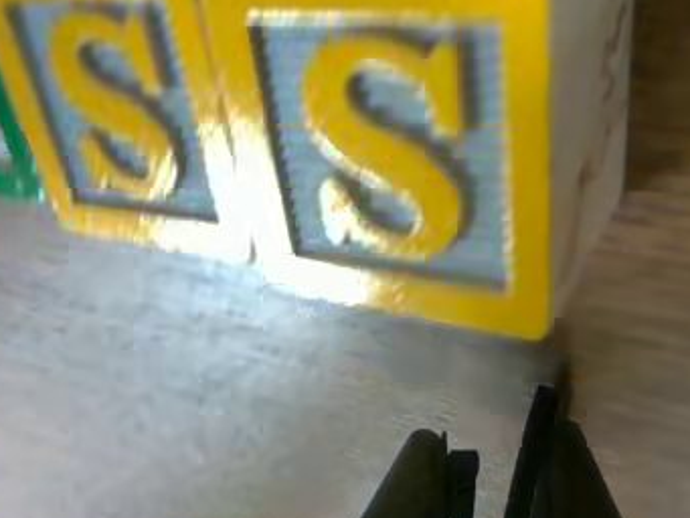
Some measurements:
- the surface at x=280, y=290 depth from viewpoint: 119 millimetres
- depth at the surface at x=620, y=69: 63 millimetres
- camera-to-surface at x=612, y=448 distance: 95 millimetres
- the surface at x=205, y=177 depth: 68 millimetres
